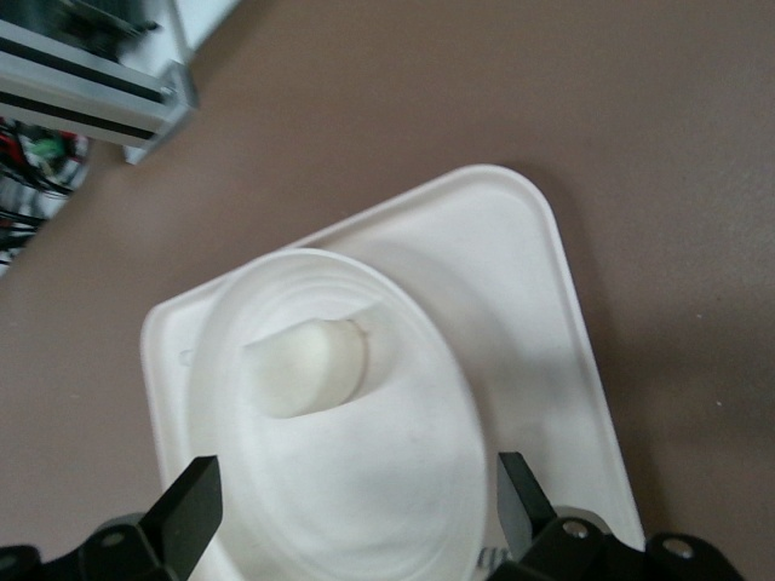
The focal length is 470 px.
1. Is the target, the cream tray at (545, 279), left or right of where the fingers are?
right
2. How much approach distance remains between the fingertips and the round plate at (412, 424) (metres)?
0.071 metres
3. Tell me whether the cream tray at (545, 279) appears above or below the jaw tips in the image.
above
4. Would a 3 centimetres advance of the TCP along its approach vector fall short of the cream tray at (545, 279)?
yes
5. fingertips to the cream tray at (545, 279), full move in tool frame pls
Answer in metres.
right 0.077 metres; up 0.061 metres; forward 0.042 metres
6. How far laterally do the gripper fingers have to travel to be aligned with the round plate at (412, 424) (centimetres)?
right 2.2 centimetres
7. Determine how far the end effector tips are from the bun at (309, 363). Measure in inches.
3.4 inches
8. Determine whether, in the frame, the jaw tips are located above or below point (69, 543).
above
